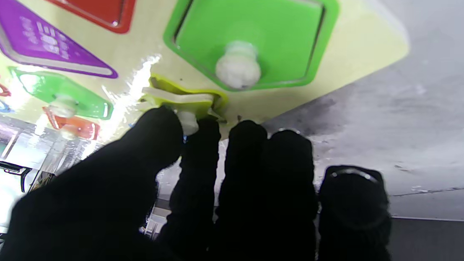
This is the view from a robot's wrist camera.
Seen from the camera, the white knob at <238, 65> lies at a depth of 6.7 centimeters.
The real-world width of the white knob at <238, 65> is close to 1.3 centimeters.
